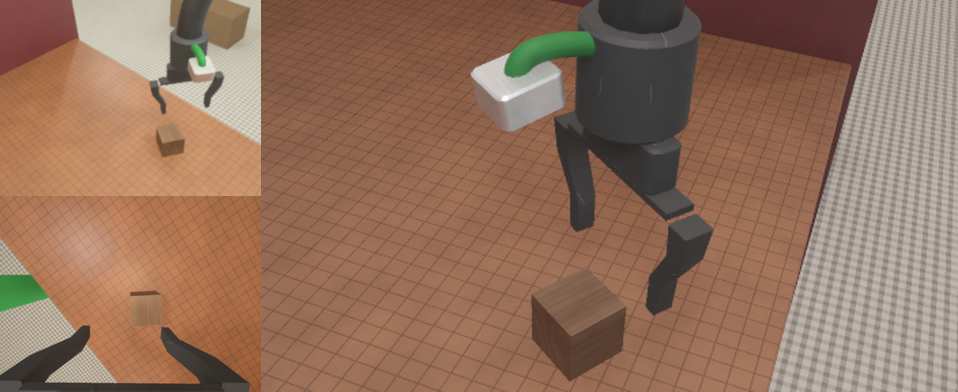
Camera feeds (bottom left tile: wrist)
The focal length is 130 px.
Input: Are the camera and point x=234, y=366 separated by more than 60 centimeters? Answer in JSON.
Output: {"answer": false}
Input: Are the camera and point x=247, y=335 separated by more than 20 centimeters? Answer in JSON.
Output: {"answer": true}
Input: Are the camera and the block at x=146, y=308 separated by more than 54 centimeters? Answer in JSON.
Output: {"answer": false}
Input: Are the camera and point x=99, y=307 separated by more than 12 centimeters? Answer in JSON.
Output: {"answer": true}
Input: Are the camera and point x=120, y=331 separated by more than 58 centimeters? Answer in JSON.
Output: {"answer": false}
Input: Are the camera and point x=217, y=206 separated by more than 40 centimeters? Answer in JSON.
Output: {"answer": false}
